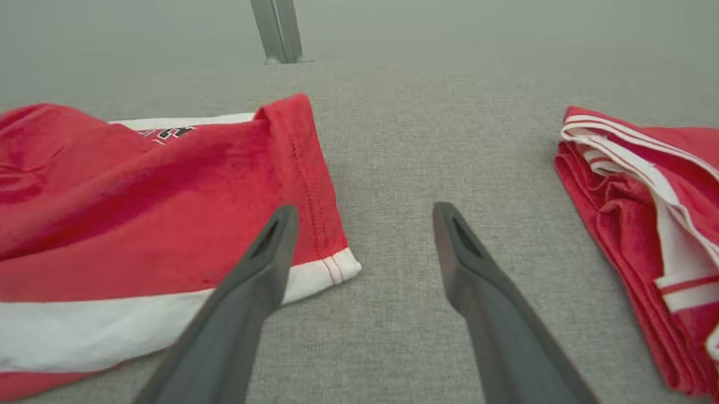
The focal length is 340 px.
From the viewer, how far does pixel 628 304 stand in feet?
0.559

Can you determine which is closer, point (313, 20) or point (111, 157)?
point (111, 157)

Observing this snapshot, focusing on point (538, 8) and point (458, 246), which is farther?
point (538, 8)

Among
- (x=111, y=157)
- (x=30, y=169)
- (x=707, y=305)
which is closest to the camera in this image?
(x=707, y=305)

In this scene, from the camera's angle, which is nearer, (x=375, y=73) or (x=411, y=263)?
(x=411, y=263)

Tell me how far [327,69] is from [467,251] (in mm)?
308

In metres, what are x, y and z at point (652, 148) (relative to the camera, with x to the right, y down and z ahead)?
(0.172, -0.031, 0.196)

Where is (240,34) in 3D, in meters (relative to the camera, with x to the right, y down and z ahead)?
(-0.227, -0.320, 0.618)

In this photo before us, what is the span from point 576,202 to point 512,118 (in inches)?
3.62

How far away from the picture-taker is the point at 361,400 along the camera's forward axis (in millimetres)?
150

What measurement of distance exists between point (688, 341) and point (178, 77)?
451 millimetres

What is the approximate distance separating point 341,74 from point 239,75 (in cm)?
11.0

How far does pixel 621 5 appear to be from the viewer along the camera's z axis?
572 mm

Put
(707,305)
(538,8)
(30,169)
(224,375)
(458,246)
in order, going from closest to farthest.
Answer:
(224,375) → (458,246) → (707,305) → (30,169) → (538,8)

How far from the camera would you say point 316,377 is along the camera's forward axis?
15.6 cm

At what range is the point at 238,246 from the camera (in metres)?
0.164

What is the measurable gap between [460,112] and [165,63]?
649 millimetres

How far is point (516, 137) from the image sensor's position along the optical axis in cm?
25.4

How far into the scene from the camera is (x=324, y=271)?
17.4 centimetres

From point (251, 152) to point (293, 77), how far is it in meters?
0.199

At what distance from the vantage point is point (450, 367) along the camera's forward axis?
0.513 ft

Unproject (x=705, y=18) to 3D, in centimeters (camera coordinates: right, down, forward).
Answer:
(63.4, -33.4, 58.3)

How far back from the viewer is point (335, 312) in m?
0.173
